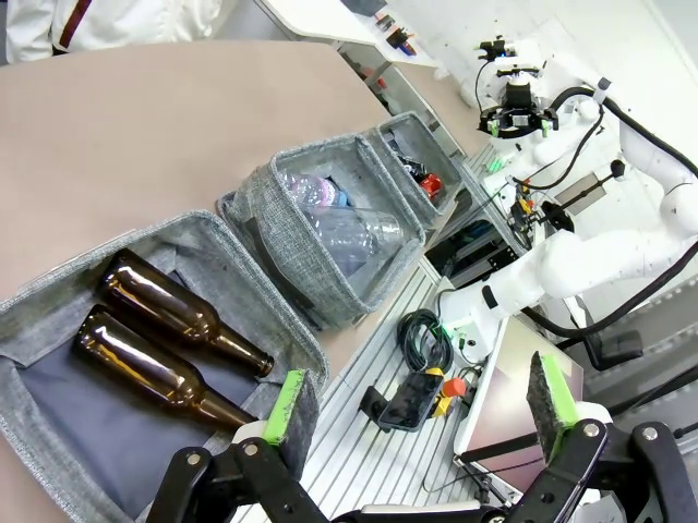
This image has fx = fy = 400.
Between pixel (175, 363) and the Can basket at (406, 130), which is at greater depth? The Can basket at (406, 130).
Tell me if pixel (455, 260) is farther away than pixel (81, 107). Yes.
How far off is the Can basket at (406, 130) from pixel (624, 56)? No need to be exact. ~274 cm.
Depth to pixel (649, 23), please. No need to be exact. ~200 cm.
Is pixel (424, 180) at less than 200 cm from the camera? Yes.
